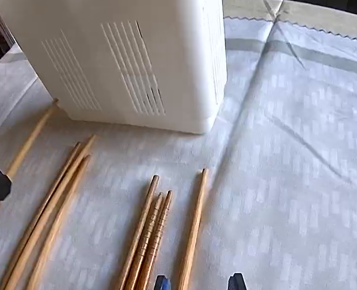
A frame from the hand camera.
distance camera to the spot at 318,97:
221 mm
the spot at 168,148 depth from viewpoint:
211 mm
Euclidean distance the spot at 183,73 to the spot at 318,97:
121 mm
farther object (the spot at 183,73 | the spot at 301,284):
the spot at 183,73
